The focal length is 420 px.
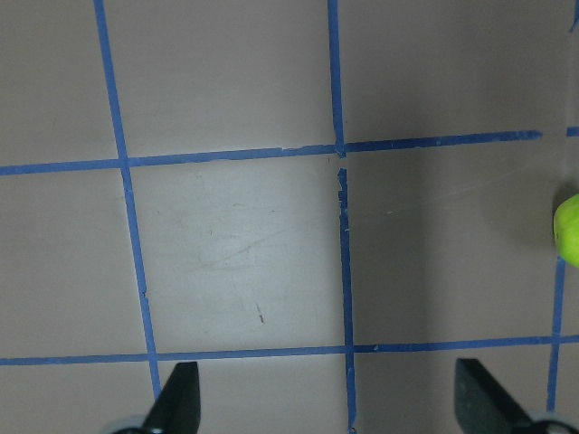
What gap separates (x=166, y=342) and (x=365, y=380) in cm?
24.6

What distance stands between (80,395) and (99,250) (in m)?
0.20

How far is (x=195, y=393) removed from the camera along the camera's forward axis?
142 mm

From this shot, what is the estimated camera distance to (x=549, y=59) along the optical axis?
422 mm

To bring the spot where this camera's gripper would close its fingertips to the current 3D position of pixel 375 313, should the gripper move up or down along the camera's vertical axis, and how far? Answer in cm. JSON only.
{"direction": "down", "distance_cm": 5.3}

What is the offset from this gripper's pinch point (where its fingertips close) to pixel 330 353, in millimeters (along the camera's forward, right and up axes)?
(342, 34, -104)

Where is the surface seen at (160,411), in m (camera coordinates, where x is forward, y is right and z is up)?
(0.114, -0.036, -0.053)

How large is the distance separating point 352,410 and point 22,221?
0.45 metres

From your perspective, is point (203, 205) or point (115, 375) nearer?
point (203, 205)

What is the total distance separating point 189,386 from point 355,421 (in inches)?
17.71

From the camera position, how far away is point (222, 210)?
470 mm

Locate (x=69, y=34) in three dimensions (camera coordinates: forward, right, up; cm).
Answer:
(43.6, -23.2, 19.2)

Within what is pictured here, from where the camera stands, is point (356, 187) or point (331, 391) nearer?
point (356, 187)

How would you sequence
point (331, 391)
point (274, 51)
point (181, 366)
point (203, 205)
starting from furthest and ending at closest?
point (331, 391), point (203, 205), point (274, 51), point (181, 366)

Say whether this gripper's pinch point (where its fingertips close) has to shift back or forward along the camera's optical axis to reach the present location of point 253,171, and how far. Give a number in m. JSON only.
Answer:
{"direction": "forward", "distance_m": 0.299}

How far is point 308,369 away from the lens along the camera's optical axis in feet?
1.67

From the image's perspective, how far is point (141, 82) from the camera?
1.455 ft

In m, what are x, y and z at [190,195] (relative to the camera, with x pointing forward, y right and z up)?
(0.468, -0.113, 0.026)

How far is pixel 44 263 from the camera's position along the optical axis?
49.2 cm

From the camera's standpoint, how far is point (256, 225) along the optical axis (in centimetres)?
47.2

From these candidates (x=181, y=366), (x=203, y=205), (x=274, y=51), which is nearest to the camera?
(x=181, y=366)

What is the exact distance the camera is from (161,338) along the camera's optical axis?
50.7 cm

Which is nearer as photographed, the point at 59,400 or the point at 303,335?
the point at 303,335

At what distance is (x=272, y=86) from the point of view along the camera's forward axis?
0.44 m

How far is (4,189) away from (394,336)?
47.9 centimetres

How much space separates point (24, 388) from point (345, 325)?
1.352ft

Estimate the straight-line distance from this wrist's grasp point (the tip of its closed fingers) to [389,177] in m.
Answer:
0.33
